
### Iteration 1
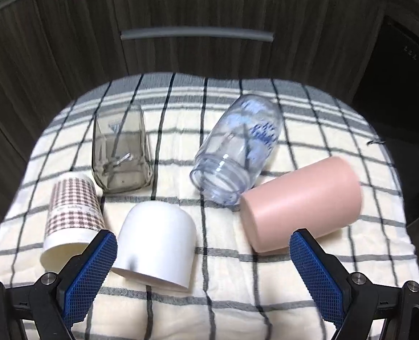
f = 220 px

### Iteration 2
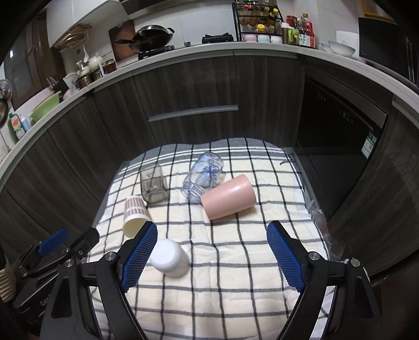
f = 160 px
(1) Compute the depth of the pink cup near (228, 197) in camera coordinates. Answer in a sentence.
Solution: The depth of the pink cup near (228, 197) is 32.3 cm.
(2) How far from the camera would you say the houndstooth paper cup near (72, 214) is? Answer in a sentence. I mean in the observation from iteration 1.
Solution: The z-distance from the camera to the houndstooth paper cup near (72, 214) is 16.5 cm.
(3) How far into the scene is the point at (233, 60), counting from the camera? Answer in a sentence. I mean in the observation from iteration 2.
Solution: Seen from the camera, the point at (233, 60) lies at a depth of 68.3 cm.
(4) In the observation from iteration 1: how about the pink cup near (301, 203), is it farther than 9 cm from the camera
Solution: Yes.
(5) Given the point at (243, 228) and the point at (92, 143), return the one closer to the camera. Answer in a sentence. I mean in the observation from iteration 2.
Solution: From the camera's viewpoint, the closer of the point at (243, 228) and the point at (92, 143) is the point at (243, 228).
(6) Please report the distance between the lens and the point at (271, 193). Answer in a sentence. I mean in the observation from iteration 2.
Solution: The z-distance from the camera to the point at (271, 193) is 38.6 cm.
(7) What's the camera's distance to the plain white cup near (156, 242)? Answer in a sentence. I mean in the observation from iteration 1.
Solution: Along the camera's viewing axis, the plain white cup near (156, 242) is 15.6 cm out.
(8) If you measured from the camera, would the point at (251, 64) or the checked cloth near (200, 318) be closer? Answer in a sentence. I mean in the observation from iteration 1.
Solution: Between the point at (251, 64) and the checked cloth near (200, 318), the one that comes first in depth is the checked cloth near (200, 318).
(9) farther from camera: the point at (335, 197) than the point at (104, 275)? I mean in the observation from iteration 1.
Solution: Yes.
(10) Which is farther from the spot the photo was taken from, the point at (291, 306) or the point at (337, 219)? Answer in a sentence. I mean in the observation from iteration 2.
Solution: Of the pair the point at (291, 306) and the point at (337, 219), the one farther out is the point at (337, 219).
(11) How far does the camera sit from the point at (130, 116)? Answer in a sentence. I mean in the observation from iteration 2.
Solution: From the lens, the point at (130, 116) is about 95.1 cm away.
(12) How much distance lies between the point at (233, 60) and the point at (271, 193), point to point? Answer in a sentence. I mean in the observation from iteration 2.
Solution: The real-world distance between the point at (233, 60) and the point at (271, 193) is approximately 73.3 cm.
